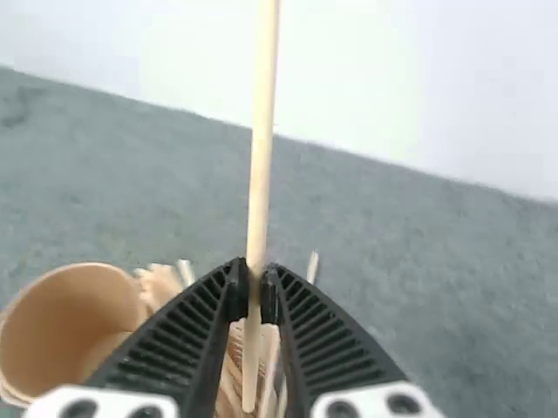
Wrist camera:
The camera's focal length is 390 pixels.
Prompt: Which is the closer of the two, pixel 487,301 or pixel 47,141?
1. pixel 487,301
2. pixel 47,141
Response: 1.

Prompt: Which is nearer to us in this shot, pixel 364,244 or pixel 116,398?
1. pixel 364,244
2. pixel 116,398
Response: 2.

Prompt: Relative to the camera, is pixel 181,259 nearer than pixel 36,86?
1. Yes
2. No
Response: 1.

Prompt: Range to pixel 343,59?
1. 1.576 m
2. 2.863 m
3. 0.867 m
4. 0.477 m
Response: 4.

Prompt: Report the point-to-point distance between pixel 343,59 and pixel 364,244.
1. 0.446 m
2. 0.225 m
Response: 2.

